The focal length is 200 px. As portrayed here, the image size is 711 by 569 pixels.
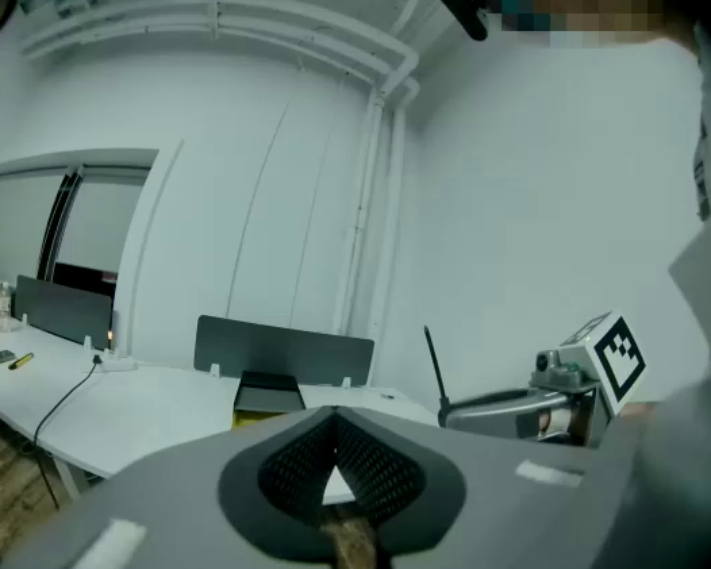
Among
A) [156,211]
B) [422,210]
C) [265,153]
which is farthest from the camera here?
[422,210]

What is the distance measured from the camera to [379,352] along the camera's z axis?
109.4cm

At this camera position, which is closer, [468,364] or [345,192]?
[468,364]

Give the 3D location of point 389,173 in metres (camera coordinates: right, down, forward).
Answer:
(0.232, -0.722, 1.263)

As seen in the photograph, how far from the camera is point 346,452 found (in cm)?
8.1

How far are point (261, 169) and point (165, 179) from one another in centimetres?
49.9

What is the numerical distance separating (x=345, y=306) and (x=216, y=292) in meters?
0.613

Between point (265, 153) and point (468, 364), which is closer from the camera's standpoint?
point (468, 364)

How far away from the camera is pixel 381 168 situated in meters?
1.275

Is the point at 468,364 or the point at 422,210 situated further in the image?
the point at 422,210

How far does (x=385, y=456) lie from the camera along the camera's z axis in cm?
5.8

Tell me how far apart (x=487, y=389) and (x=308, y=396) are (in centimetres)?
70.4

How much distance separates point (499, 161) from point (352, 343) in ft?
3.800

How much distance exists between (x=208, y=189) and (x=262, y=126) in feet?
1.645

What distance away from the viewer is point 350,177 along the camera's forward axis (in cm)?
115.7

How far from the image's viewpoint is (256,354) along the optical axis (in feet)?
2.484

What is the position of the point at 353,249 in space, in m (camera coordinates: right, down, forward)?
(-0.009, -0.179, 1.032)

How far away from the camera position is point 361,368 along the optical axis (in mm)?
954

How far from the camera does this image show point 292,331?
2.706 ft

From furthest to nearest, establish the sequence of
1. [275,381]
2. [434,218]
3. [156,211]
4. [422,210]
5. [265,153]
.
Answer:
[422,210], [434,218], [265,153], [156,211], [275,381]

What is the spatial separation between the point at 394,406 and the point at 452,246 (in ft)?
2.717

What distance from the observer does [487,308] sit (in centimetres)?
77.4

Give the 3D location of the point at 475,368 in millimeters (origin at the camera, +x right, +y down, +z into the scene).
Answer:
(493, 328, 736)
